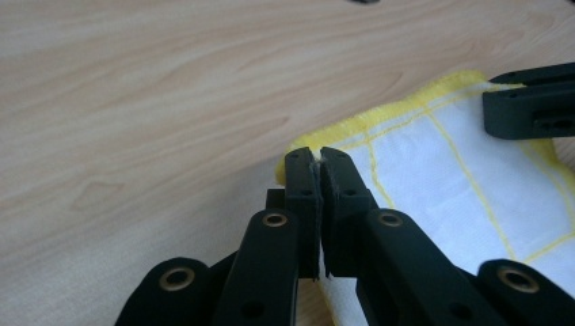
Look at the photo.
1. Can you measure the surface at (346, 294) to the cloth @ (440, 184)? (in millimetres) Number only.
76
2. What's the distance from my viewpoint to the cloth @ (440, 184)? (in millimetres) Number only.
141
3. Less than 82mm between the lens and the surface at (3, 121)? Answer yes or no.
no
